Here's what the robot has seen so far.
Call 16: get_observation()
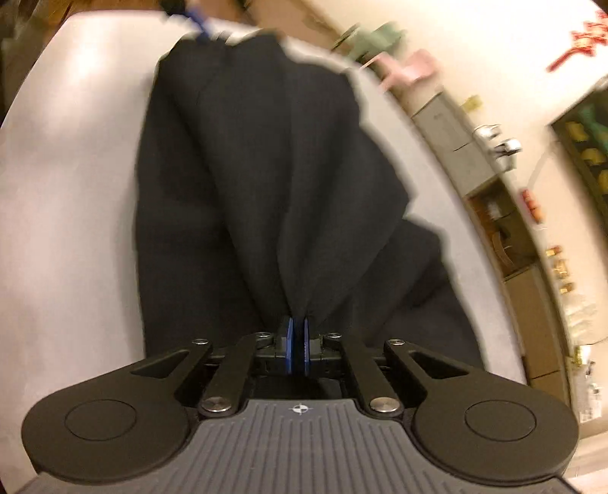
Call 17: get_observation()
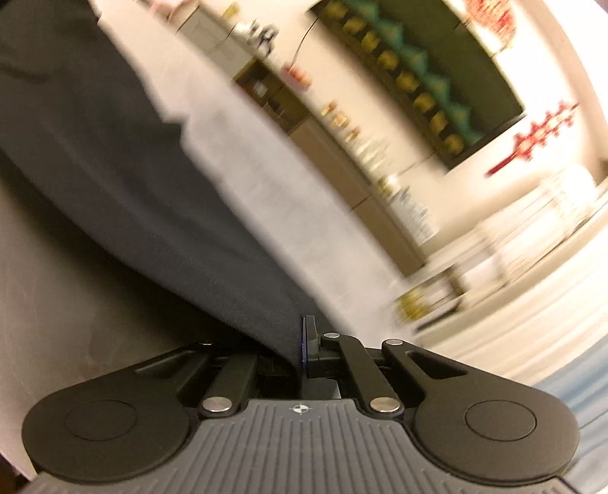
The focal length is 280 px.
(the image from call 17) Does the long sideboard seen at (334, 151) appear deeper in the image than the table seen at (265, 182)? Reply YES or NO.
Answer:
YES.
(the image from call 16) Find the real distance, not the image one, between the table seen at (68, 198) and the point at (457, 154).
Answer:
That's roughly 1.648 m.
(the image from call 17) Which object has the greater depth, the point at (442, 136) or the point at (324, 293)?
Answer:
The point at (442, 136) is the more distant one.
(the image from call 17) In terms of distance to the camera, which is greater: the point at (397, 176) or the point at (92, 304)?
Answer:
The point at (397, 176).
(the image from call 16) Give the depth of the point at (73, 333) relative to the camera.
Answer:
Roughly 0.128 m.
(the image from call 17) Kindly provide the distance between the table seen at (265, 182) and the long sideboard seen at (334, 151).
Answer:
About 1.215 m.
